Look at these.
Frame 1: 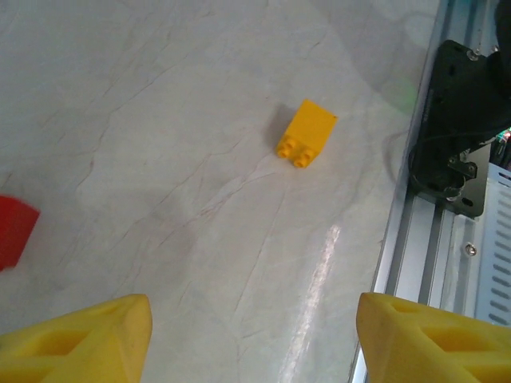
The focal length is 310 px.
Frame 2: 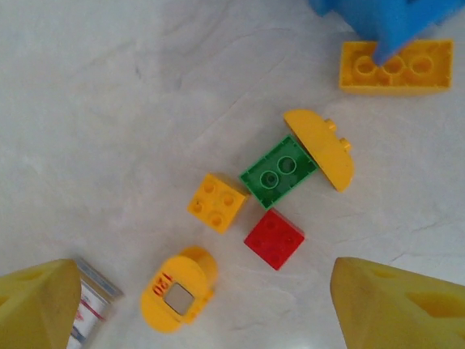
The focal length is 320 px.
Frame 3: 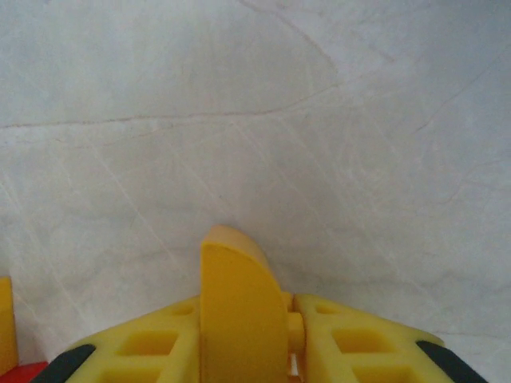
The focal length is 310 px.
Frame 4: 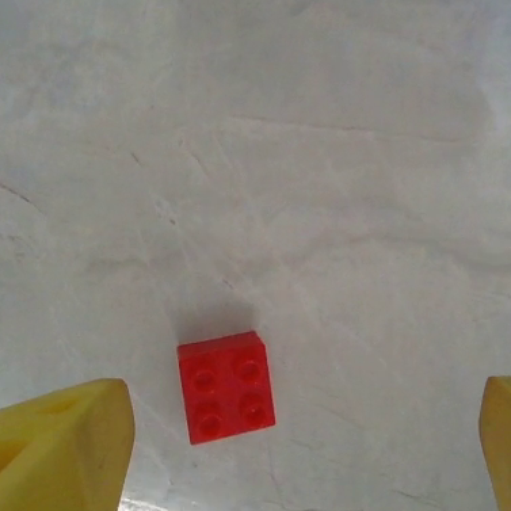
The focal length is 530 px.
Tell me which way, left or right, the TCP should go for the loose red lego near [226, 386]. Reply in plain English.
To line up with the loose red lego near [226, 386], the gripper must shift left.
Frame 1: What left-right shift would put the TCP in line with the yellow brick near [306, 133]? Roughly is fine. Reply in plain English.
The lateral offset of the yellow brick near [306, 133] from the gripper fingertips is 0.04 m right.
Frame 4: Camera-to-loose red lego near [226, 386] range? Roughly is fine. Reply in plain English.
The loose red lego near [226, 386] lies at roughly 0.19 m from the camera.
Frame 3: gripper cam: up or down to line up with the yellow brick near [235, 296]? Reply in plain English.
Aiming the end effector at the yellow brick near [235, 296] requires, in the camera image, a move up.
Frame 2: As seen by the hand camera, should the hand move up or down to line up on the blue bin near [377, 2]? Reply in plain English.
Aiming the end effector at the blue bin near [377, 2] requires, in the camera image, a move up.
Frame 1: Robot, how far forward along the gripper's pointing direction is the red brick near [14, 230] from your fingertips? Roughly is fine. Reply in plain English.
The red brick near [14, 230] lies ahead of the gripper tips, along the gripper axis, by 0.10 m.
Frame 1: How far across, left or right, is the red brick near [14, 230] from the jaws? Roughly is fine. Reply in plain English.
Lining my fingers up with the red brick near [14, 230] takes a sideways move of 0.15 m left.
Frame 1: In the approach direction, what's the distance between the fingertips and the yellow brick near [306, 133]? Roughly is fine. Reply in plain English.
Only counting the approach direction, the yellow brick near [306, 133] is forward of the fingertip plane by 0.17 m.
